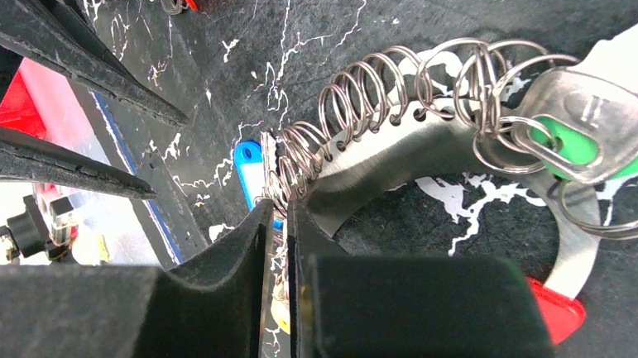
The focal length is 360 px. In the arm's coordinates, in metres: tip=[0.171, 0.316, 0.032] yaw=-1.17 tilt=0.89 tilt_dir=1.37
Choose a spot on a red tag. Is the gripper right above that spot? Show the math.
Red tag: at (563, 312)
Going straight down, the gripper lands at: (308, 191)
Error right in the picture ≈ 0.097 m
Error up in the picture ≈ 0.001 m
Picture right, in the arm's axes = (cos(yaw), sin(yaw)) = (cos(-1.17), sin(-1.17)) = (0.390, -0.921)
Picture up, in the arm's axes = (-sin(yaw), cos(yaw)) = (0.921, 0.390)
Move = error right × picture right + error up × picture up = 0.097 × (0.390, -0.921) + 0.001 × (0.921, 0.390) = (0.039, -0.089) m
New position = tip + move = (0.171, 0.316) + (0.039, -0.089) = (0.210, 0.227) m
Length of the move = √(0.039² + (-0.089)²) = 0.097 m
Lined up (within 0.02 m)? 0.097 ≥ 0.02, so no
